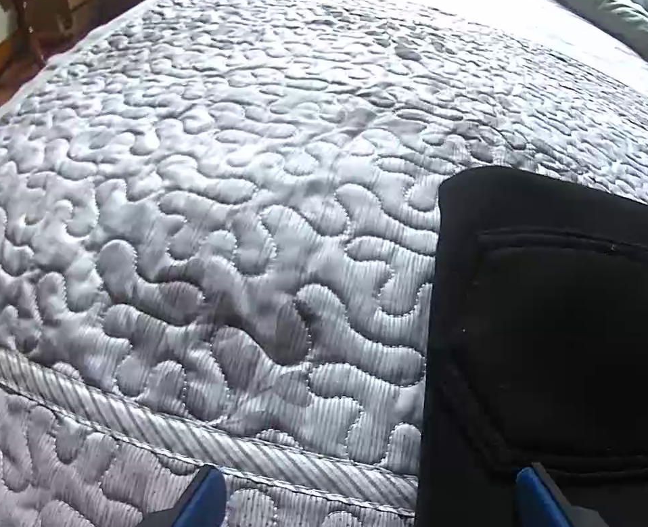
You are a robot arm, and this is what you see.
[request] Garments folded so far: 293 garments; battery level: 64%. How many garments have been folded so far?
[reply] So far, 293 garments have been folded.
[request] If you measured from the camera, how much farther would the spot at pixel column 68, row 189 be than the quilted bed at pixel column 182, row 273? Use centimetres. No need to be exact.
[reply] Approximately 3 cm
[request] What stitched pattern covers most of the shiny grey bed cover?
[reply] It has a winding, curvy quilted pattern.
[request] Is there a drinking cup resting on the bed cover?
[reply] No, there is no drinking cup on the bed cover.
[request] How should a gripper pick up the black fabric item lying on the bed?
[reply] Pinch an edge and lift gently.
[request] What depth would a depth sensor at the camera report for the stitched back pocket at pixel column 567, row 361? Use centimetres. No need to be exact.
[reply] Approximately 13 cm
